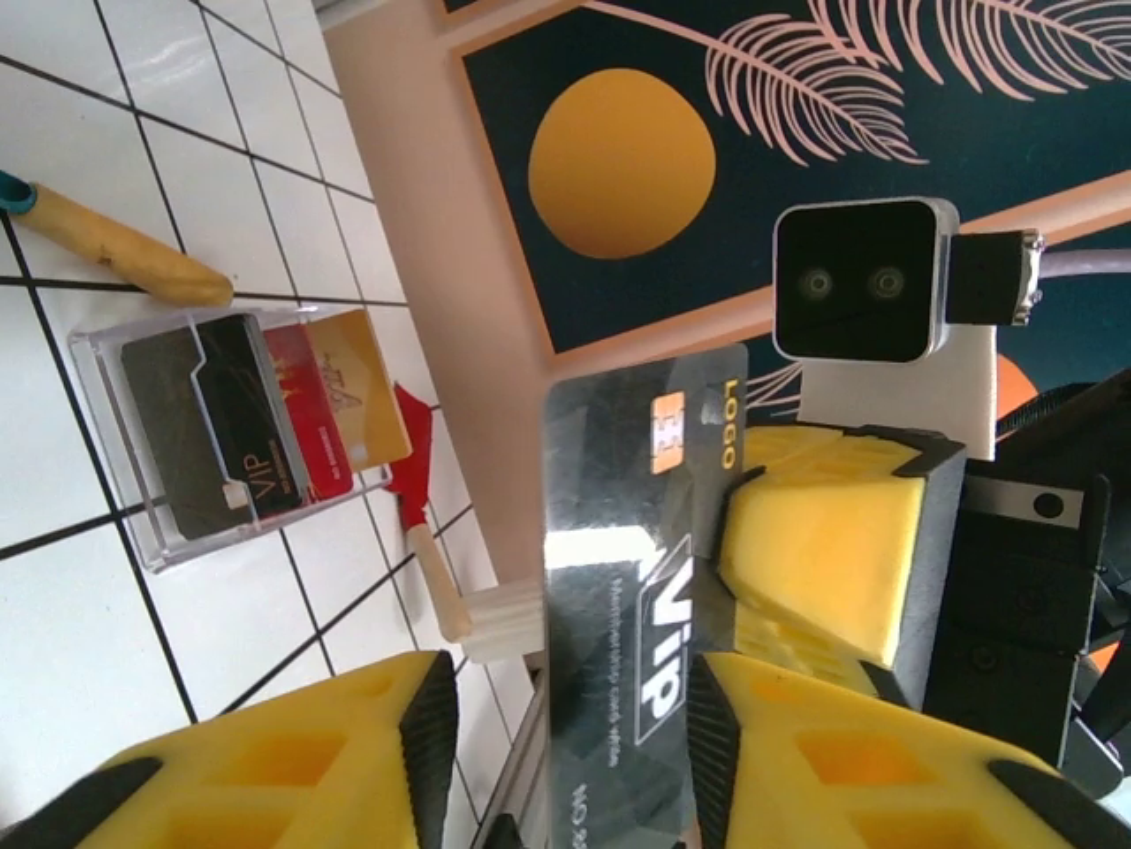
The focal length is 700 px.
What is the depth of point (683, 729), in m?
0.112
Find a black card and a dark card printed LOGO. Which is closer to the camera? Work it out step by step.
Black card: at (265, 478), depth: about 31.2 cm
Dark card printed LOGO: at (665, 573), depth: about 10.4 cm
Compare the depths: 10.4 < 31.2
Closer: dark card printed LOGO
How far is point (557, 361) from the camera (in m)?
0.711
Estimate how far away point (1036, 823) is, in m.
0.054
